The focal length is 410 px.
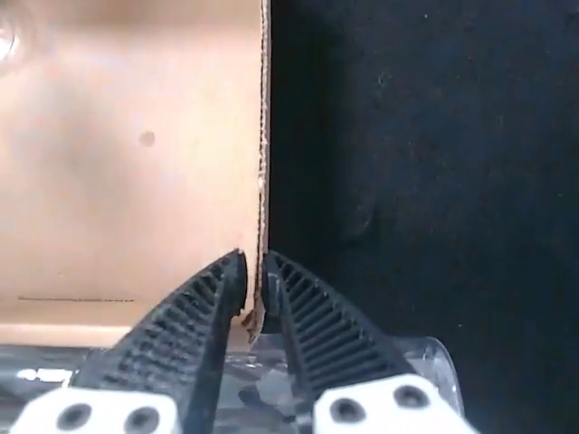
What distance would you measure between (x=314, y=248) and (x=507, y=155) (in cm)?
8.3

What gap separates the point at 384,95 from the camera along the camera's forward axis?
0.17m

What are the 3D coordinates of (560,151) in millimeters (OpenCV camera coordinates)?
(106, -24, 158)

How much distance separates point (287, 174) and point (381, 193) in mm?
39

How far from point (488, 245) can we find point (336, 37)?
0.10 metres

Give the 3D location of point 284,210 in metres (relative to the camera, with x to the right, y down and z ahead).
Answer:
(0.001, -0.002, 0.166)

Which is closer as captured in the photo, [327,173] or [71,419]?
[71,419]

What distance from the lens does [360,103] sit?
0.17 m

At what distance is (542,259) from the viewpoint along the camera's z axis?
154 mm

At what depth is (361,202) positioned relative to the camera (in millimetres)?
163

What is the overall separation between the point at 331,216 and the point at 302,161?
0.084ft

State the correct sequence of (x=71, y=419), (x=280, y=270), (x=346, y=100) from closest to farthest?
(x=71, y=419), (x=280, y=270), (x=346, y=100)

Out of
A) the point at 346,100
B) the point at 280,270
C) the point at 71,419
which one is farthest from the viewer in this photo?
the point at 346,100

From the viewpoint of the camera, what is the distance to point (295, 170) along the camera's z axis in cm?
16.8

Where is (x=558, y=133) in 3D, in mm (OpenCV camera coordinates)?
(106, -31, 159)

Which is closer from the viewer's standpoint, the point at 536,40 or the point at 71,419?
the point at 71,419

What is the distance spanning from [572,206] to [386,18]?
0.340 ft

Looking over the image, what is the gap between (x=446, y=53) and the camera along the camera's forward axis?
0.17 meters

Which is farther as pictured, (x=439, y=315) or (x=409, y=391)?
(x=439, y=315)

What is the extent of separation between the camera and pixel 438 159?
0.534 feet

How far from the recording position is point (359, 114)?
16.8 cm

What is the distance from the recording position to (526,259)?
0.15 m
